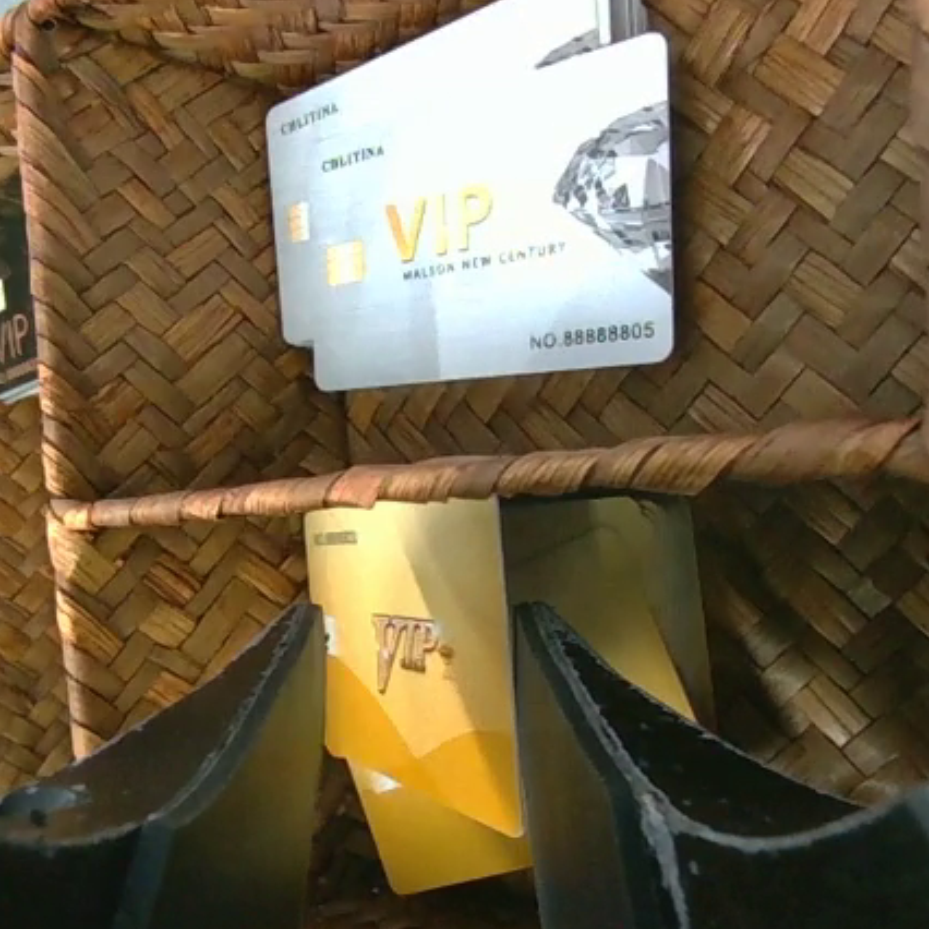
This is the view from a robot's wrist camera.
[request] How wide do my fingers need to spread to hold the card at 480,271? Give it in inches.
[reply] 2.0 inches.
